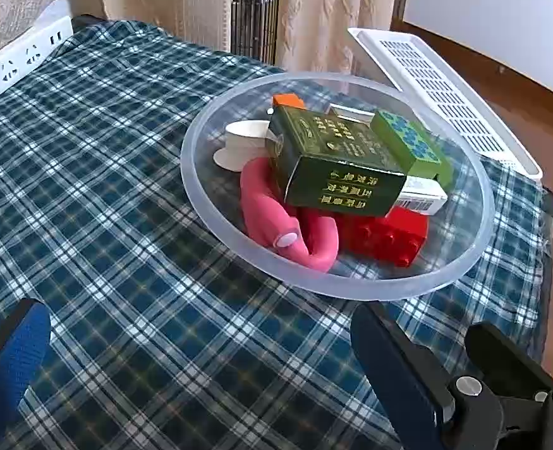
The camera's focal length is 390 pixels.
Which is the more distant of pixel (437, 91) and pixel (318, 393)? Format: JSON
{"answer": "pixel (437, 91)"}

Which is the more distant of pixel (212, 64) and pixel (495, 307)? Format: JSON
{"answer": "pixel (212, 64)"}

Which is the more distant of pixel (137, 155) and pixel (291, 45)? Format: JSON
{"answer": "pixel (291, 45)"}

Give me the range from the camera to pixel (305, 293). Report lengths in centimetres. Format: JSON
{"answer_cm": 22.9}

Compute the norm of the vector from pixel (437, 91) to pixel (291, 45). Report lengths in centimetres. Format: JSON
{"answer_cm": 40.4}

